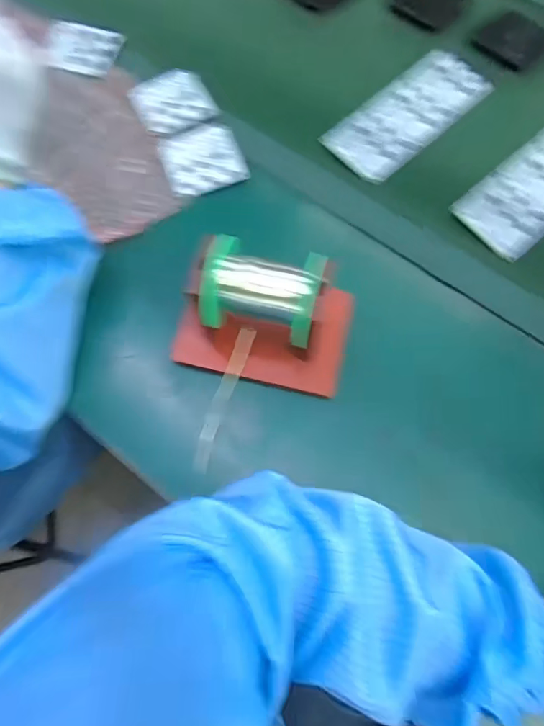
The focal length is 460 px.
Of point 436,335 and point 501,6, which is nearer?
point 436,335

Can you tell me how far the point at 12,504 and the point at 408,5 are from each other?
885 millimetres

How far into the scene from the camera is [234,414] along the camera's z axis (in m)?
0.37

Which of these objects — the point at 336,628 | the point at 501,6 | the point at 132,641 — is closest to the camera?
the point at 132,641

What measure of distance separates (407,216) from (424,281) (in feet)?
0.22

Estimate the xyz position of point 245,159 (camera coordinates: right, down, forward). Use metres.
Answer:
(-0.027, -0.210, 0.473)

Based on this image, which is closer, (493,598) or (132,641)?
(132,641)

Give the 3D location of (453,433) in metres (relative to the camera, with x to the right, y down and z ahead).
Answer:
(0.174, 0.068, 0.438)

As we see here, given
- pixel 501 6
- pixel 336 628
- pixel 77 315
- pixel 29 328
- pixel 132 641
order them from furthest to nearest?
pixel 501 6
pixel 77 315
pixel 29 328
pixel 336 628
pixel 132 641

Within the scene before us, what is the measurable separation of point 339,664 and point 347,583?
0.158 ft

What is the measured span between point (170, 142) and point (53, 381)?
0.28 metres

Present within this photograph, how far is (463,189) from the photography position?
0.47 m

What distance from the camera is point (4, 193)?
345mm

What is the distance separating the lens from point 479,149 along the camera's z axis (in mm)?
497

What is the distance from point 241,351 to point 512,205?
318mm

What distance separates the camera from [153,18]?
34.86 inches

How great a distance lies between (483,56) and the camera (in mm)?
576

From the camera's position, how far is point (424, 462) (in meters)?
0.45

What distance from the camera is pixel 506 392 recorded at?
0.41 metres

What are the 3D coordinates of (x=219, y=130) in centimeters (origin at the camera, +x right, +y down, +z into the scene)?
(-5.6, -24.5, 48.4)

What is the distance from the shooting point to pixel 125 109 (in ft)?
1.63

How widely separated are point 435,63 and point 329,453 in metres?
0.48

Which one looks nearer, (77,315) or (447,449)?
(77,315)
